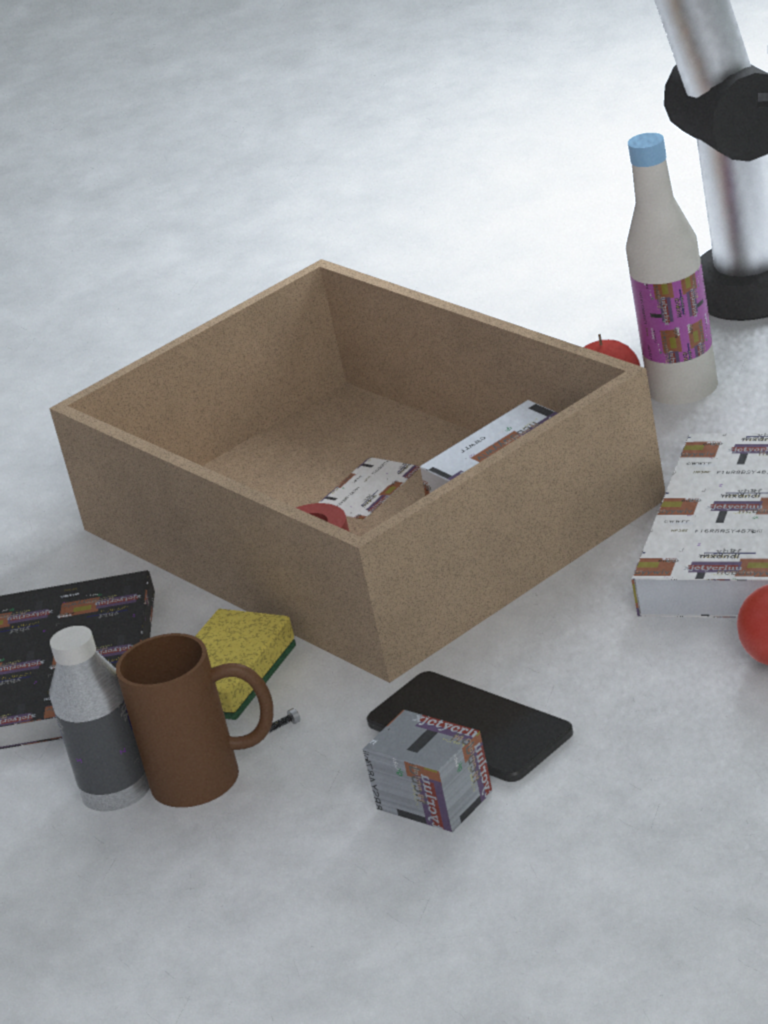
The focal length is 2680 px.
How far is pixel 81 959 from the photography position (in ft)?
5.85

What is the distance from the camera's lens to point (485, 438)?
2116 millimetres

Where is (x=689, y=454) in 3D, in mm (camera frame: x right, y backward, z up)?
(242, -2125, 46)

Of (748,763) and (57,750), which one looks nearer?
(748,763)

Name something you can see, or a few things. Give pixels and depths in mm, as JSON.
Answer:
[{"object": "mug", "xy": [185, 718], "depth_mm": 1870}, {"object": "phone", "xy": [486, 712], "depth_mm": 1922}]

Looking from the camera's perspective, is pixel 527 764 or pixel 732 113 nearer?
pixel 527 764

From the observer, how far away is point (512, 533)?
2.03m

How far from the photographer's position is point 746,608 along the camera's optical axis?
6.231ft

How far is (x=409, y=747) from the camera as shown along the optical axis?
1.82 metres

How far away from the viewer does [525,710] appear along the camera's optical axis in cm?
191.5

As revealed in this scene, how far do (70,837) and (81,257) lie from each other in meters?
1.00

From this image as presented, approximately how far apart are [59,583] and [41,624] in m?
0.10

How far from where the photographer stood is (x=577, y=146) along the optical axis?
9.071 ft

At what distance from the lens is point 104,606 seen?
212.3cm

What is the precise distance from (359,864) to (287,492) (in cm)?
51.8

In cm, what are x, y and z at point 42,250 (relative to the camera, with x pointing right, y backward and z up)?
(-35.7, -279.8, 27.3)

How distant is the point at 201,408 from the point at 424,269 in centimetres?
36.9

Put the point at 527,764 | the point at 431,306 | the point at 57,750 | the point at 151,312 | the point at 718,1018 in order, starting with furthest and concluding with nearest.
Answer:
1. the point at 151,312
2. the point at 431,306
3. the point at 57,750
4. the point at 527,764
5. the point at 718,1018
